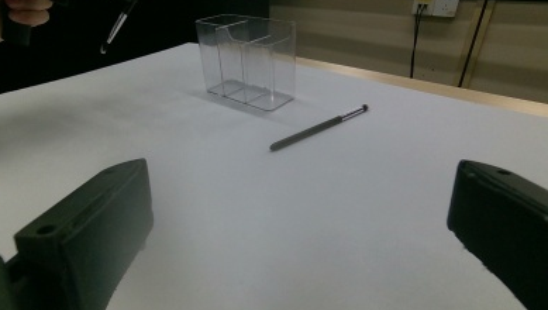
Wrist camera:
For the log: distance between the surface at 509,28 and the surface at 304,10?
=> My estimate is 89.6 cm.
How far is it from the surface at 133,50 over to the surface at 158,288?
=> Just about 95.6 cm.
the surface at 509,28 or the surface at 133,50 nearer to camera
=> The surface at 133,50.
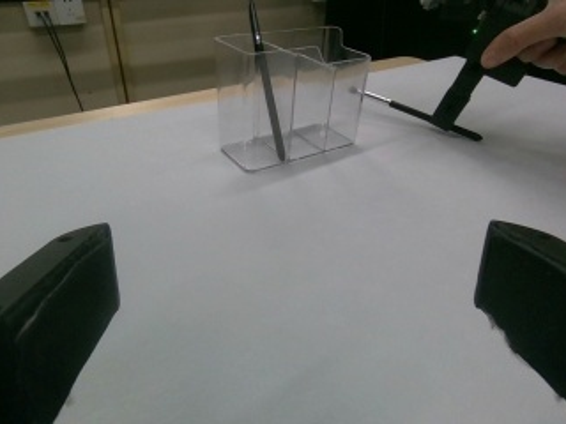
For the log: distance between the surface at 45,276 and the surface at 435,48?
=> My estimate is 148.5 cm.
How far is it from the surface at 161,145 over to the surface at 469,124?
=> Just about 34.0 cm.
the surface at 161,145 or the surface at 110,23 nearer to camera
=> The surface at 161,145.
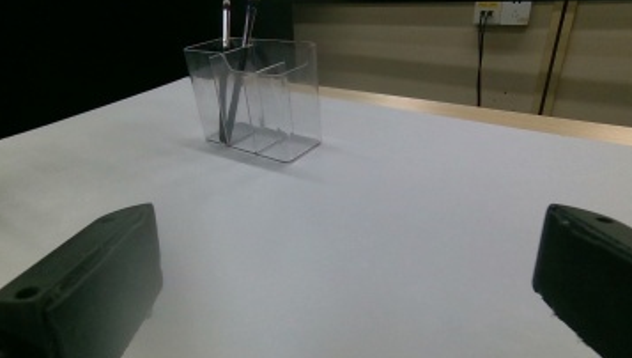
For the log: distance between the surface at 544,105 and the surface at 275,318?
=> My estimate is 145.6 cm.
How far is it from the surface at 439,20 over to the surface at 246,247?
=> Just about 138.2 cm.
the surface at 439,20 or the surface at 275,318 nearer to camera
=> The surface at 275,318.
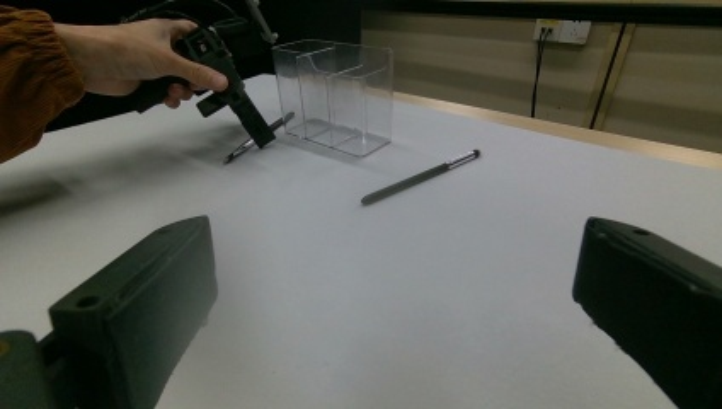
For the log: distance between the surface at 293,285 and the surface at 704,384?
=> My estimate is 20.7 cm.
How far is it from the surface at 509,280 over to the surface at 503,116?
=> Just about 37.1 cm.
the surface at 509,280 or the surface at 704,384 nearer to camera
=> The surface at 704,384.
